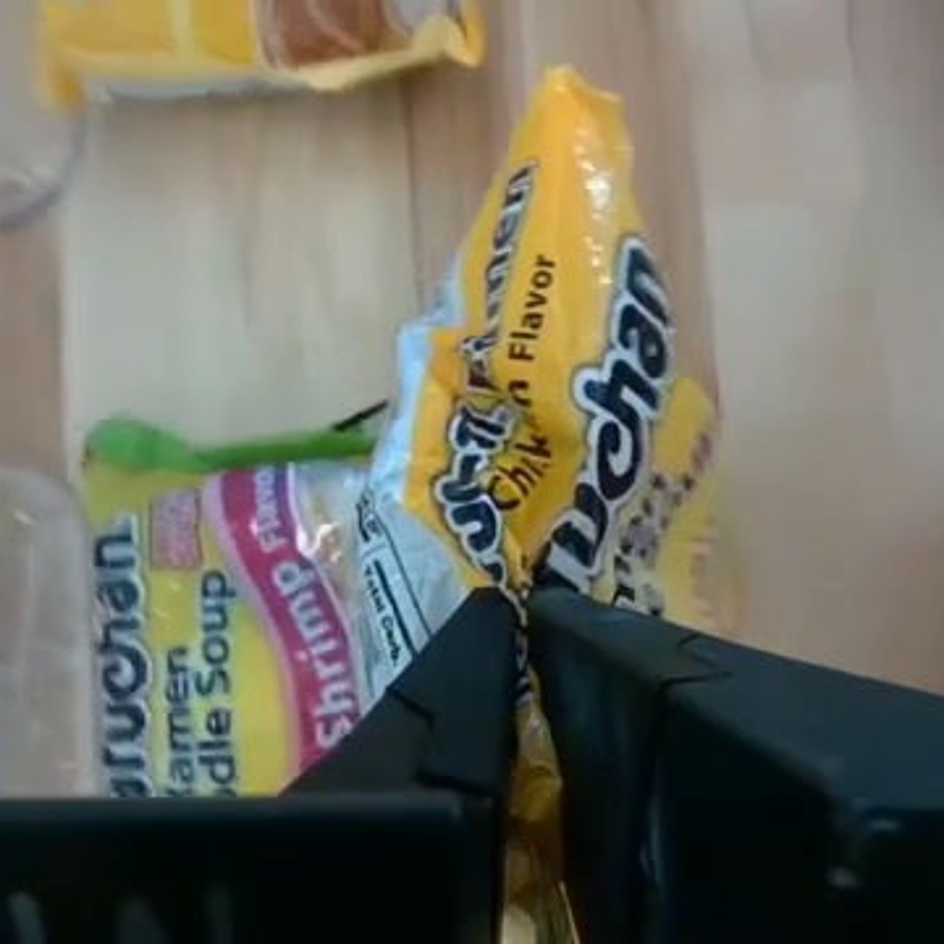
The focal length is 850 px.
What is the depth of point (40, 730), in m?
0.221
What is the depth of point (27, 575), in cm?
22.6
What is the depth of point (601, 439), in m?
0.113
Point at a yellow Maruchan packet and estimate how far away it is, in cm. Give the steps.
Location: (124, 48)
Edge pixels: (40, 53), (481, 53)
Size in pixels = 481 − 40 = 441 px
Physical size ≈ 10.9 cm
Depth = focal length × physical size / size in pixels = 850 × 10.9 / 441 = 21.0 cm
